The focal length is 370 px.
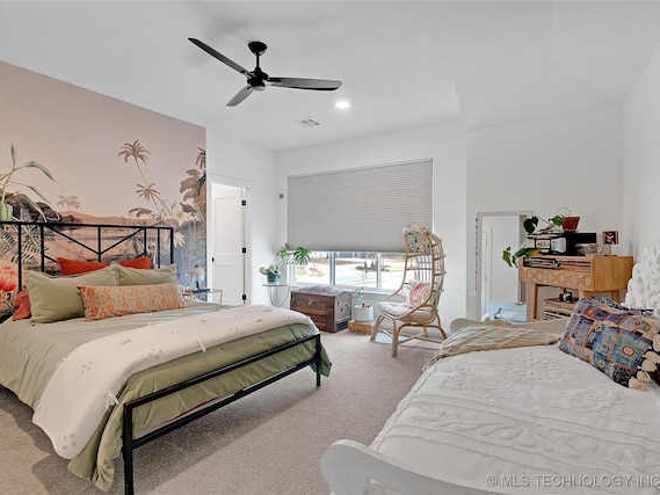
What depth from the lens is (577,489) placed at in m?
0.91

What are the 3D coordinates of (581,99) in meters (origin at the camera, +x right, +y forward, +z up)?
(2.28, 3.35, 1.34)

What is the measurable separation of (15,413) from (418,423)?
113 inches

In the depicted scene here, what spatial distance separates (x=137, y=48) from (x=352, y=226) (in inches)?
135

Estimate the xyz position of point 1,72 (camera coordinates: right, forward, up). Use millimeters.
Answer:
(-2706, 3013, 1444)

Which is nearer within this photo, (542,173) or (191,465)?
(191,465)

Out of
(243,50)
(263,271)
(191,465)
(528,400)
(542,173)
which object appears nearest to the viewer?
(528,400)

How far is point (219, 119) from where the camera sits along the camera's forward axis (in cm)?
452

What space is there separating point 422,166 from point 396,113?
891 millimetres

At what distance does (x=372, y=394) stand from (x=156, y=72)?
130 inches

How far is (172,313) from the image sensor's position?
2.98 meters

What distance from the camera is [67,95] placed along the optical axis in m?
3.44

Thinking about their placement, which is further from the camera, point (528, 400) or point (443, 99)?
point (443, 99)

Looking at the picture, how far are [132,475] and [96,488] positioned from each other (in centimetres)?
21

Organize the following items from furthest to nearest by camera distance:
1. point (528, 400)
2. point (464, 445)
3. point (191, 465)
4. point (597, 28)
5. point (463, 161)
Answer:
point (463, 161) > point (597, 28) > point (191, 465) > point (528, 400) > point (464, 445)

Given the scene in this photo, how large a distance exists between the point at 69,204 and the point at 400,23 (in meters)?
3.30

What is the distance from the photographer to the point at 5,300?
3.05m

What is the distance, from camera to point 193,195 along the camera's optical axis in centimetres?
467

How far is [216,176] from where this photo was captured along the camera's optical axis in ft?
16.4

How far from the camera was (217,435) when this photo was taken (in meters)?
2.30

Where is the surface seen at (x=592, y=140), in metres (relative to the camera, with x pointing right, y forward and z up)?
(2.46, 3.47, 1.00)

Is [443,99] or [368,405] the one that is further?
[443,99]

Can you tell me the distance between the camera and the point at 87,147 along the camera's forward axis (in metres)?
3.61
